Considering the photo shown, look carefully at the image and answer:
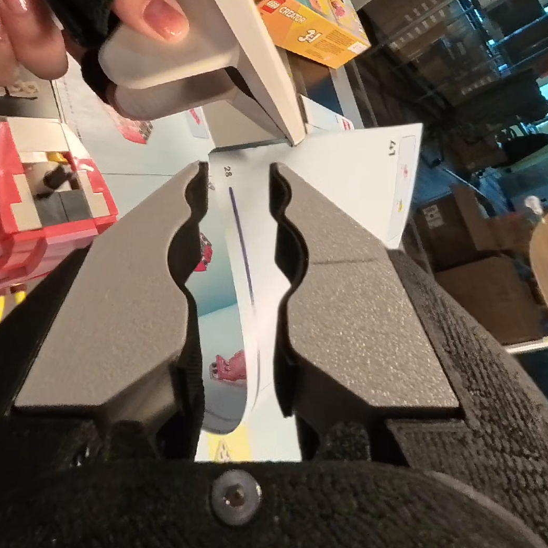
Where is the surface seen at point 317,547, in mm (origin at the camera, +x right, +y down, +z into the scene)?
(4, 29, 52)

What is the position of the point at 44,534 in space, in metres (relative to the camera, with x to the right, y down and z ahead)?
(-0.026, 0.028, 0.051)

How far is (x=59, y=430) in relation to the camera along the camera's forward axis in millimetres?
64

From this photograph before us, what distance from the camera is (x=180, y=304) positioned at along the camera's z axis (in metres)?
0.08

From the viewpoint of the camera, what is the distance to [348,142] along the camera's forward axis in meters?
0.17

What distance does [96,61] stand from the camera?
15.9cm

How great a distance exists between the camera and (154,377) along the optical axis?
0.232ft

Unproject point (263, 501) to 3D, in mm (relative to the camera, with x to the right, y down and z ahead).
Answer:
(-2, 26, 56)

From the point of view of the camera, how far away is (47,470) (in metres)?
0.06

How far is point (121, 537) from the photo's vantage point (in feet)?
0.17

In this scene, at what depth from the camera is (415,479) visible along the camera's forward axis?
58 millimetres

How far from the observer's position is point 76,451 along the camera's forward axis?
0.06 meters
